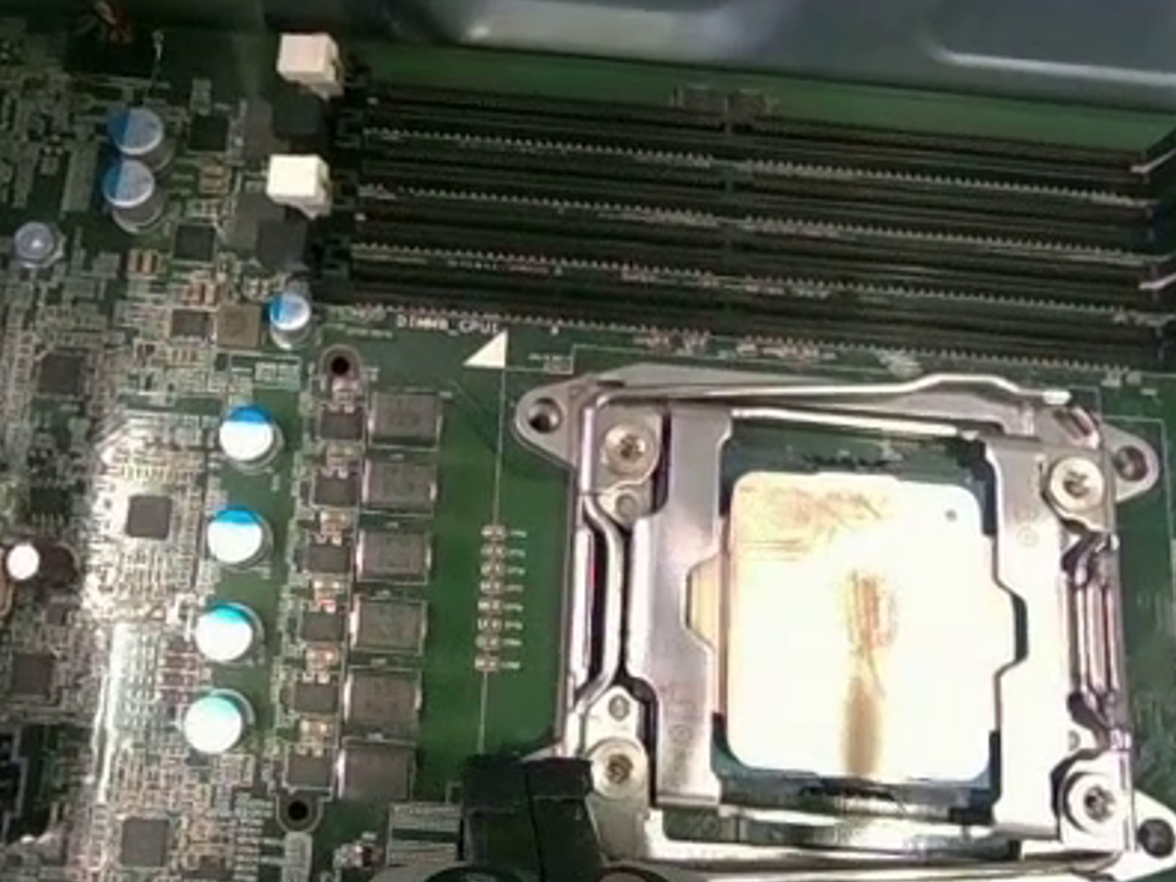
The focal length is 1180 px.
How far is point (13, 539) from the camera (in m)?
0.175
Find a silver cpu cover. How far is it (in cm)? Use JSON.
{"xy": [847, 663], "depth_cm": 17.0}
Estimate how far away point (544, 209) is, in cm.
19.1
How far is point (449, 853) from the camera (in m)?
0.165
